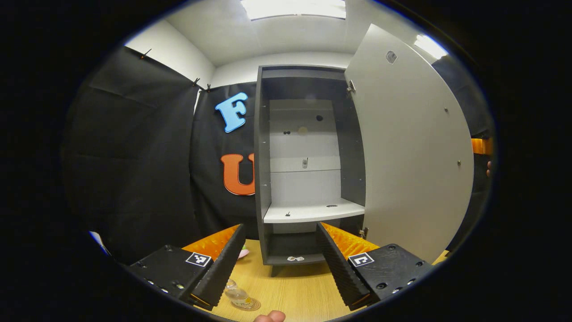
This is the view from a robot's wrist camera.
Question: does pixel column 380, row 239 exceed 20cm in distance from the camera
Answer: yes

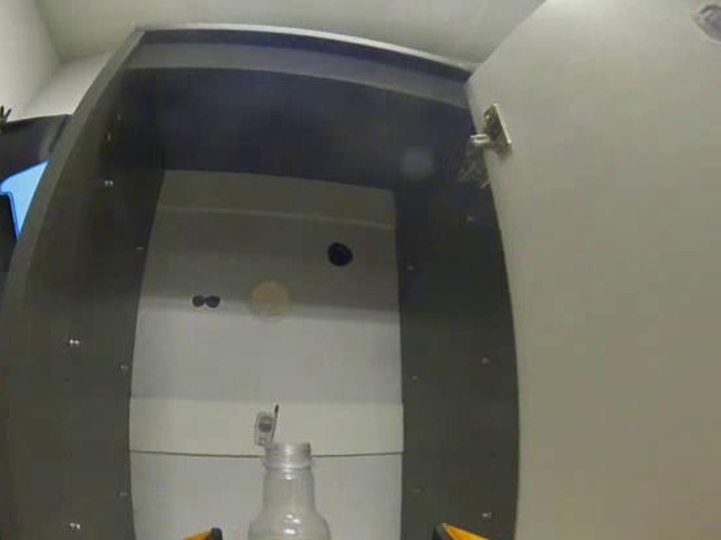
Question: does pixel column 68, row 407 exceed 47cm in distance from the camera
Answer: no

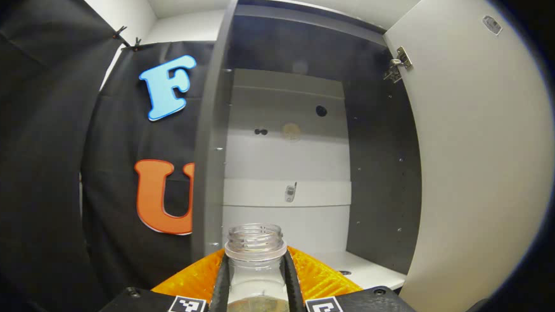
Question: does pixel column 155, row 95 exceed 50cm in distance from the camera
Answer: yes

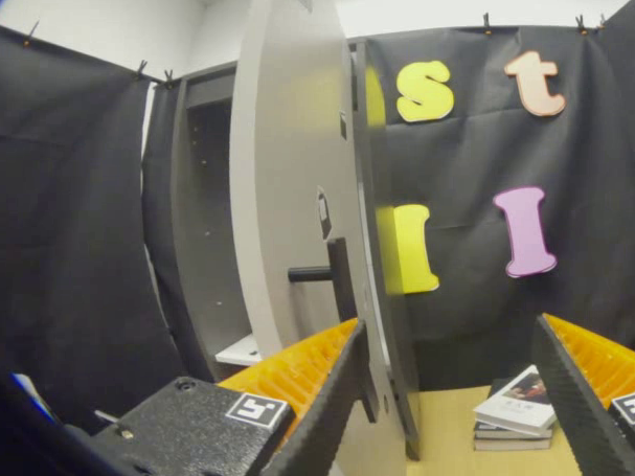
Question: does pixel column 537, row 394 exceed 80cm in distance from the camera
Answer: no

